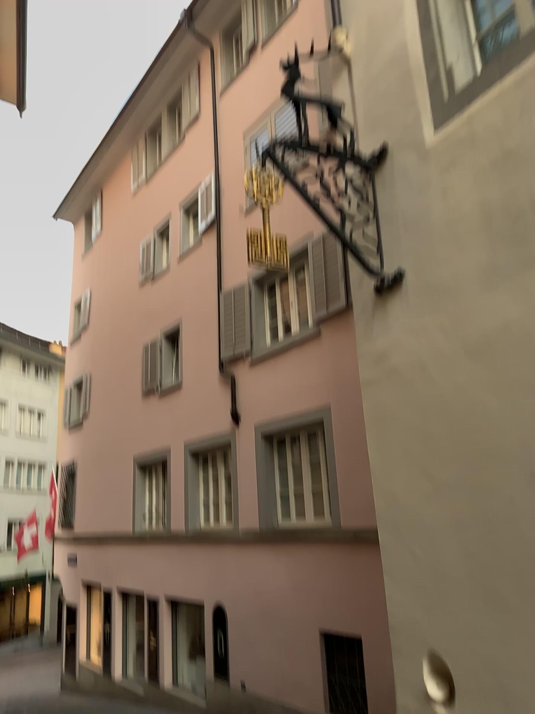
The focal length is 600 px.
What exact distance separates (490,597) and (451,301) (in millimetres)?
1539

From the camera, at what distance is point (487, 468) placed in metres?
3.02

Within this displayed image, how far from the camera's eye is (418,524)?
345 centimetres

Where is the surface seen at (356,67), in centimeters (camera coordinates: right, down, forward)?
(63, -206, 427)

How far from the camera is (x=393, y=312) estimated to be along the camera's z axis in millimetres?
3793

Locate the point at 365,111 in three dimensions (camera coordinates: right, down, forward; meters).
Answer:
(0.67, -1.69, 4.14)

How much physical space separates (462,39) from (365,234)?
1.29m

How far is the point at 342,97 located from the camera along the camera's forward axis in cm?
427

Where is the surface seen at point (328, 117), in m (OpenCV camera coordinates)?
(0.40, -1.57, 3.94)

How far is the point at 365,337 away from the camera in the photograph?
4.03m

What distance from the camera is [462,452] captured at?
3174 mm

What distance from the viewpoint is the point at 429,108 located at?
11.7 feet

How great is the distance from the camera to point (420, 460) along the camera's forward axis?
346cm

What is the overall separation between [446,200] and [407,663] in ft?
8.77

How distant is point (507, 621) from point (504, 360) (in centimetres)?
126

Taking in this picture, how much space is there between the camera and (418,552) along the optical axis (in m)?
3.44
